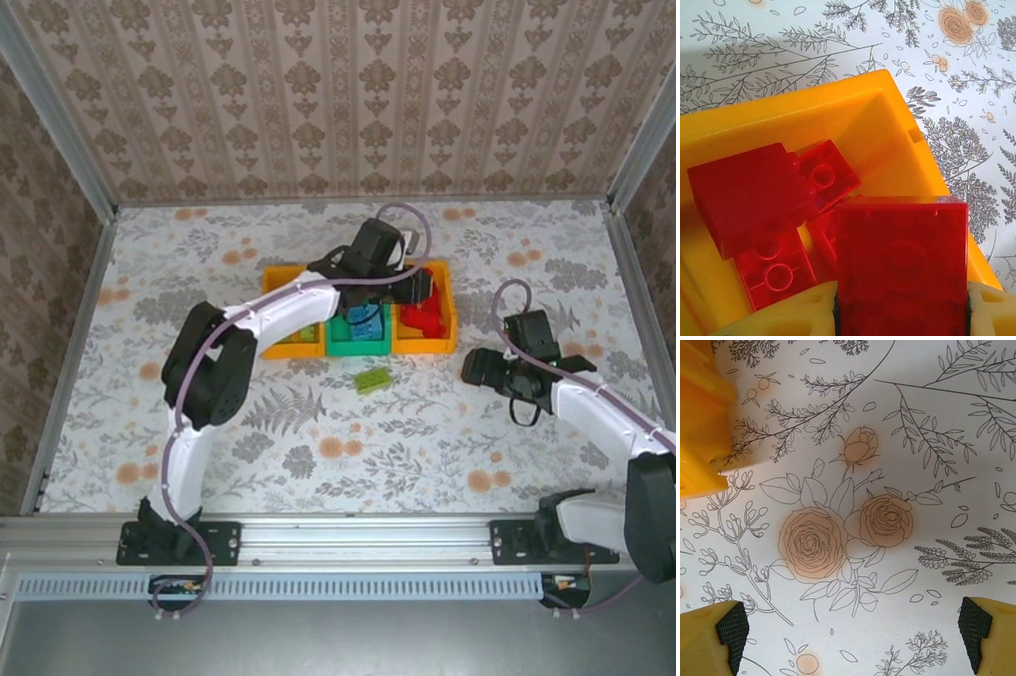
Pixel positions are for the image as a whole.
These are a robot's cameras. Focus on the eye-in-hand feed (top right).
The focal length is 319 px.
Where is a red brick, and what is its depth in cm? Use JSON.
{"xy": [901, 264], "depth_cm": 7.9}
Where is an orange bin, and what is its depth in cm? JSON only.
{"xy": [836, 101], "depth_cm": 13.2}
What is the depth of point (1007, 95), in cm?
31.7
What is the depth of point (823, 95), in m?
0.130
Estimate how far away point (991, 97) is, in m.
0.304
